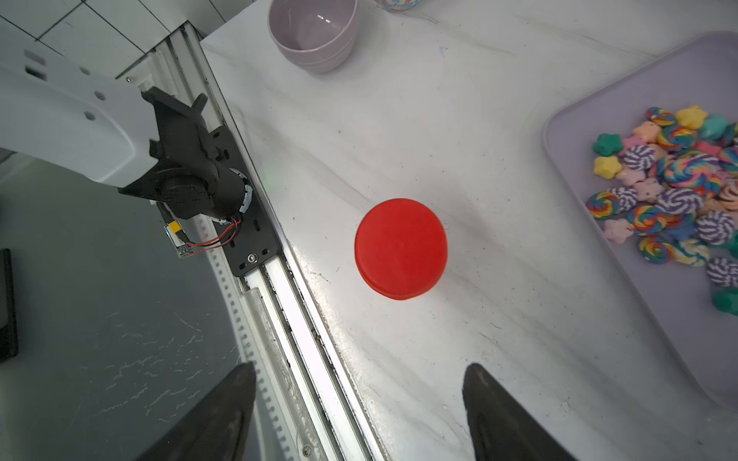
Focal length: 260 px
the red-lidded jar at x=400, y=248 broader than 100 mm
No
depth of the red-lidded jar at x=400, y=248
Estimated at 17.9 cm.
